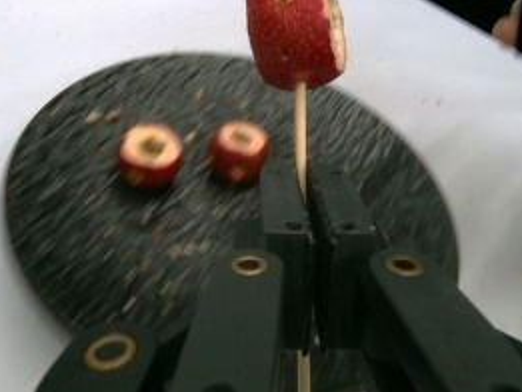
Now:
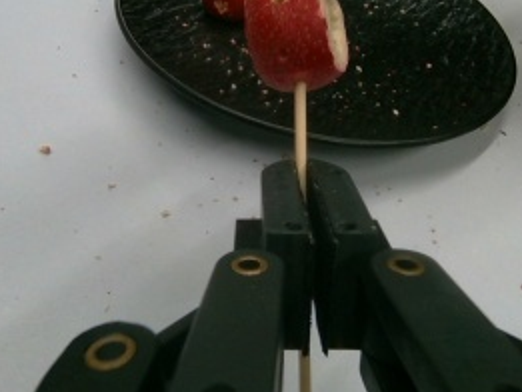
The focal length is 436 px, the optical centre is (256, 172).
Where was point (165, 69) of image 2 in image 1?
[41, 290]
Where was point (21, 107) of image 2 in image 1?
out of view
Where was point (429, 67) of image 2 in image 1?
hidden
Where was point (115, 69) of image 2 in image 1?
out of view
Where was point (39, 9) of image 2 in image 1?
out of view
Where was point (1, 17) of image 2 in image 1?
out of view
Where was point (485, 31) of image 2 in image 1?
[429, 205]
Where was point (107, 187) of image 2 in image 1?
out of view
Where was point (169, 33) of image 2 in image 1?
[65, 217]
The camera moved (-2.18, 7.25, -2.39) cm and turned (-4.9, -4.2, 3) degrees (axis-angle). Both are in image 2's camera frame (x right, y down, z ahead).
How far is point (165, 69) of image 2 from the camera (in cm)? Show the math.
Match in image 1: (41, 290)
Lens distortion: small
With the camera's turn undone = (41, 290) rotated by (4.9, 4.2, -3) degrees = (88, 257)
Disparity in y = 257 − 69 = 188 px
Pixels from centre = 257 − 172 = 85 px
Depth = (focal length × move down − pixels from centre × move ahead) / disparity = (436 × 7.25 − 85 × (-2.39)) / 188 = (3161 − (-203.15)) / 188 = 3364.15 / 188 = 17.9 cm
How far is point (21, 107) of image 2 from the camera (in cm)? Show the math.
Match in image 1: out of view, so can't triangulate
Depth ≈ 18.5 cm
